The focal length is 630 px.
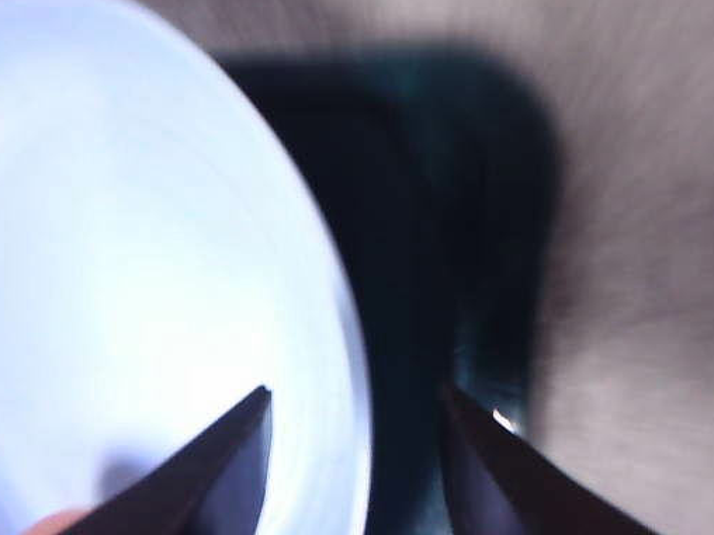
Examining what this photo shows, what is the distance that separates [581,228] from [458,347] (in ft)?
0.121

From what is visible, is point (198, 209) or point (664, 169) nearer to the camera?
point (664, 169)

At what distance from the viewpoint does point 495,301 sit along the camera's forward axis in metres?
0.138

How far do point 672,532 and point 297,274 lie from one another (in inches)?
3.78

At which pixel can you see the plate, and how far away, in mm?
(103,270), 187 mm

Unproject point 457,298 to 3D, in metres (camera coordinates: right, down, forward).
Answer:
(0.022, 0.007, 0.142)

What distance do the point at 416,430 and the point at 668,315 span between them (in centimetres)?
6.0

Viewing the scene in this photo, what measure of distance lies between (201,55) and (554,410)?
0.369 feet

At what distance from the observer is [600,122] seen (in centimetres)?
12.5

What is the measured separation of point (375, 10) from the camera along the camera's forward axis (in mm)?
142

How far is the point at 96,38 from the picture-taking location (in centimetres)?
15.1

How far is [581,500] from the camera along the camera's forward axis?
8.2cm

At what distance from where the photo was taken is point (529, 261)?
13.4cm

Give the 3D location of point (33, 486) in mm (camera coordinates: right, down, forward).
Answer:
(-110, 74, 218)

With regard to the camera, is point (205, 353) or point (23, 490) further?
point (23, 490)

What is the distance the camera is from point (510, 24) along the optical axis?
0.426 feet

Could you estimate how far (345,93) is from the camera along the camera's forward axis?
0.483 ft
